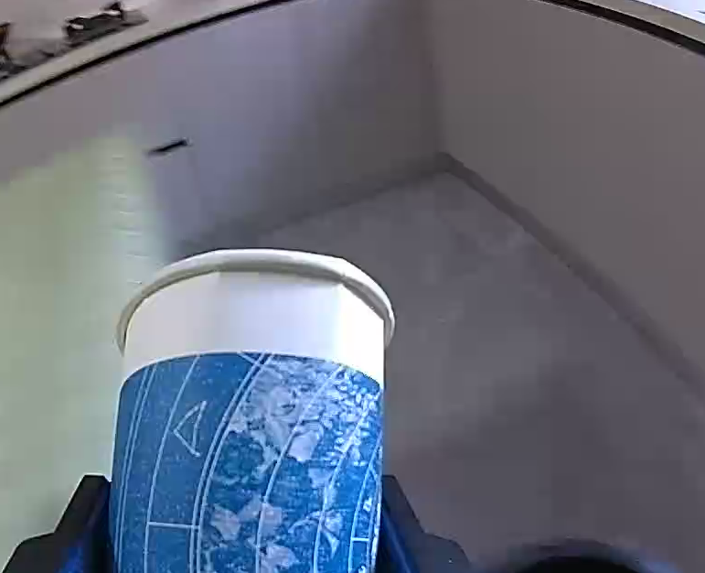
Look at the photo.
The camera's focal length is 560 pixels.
sensor-to-surface at (456,3) distance (metres) ... 1.50
sensor-to-surface at (452,569) distance (metres) ... 0.09
sensor-to-surface at (238,26) distance (metres) ... 1.47
sensor-to-surface at (403,72) distance (metres) ... 1.76
sensor-to-surface at (208,20) distance (metres) ... 1.45
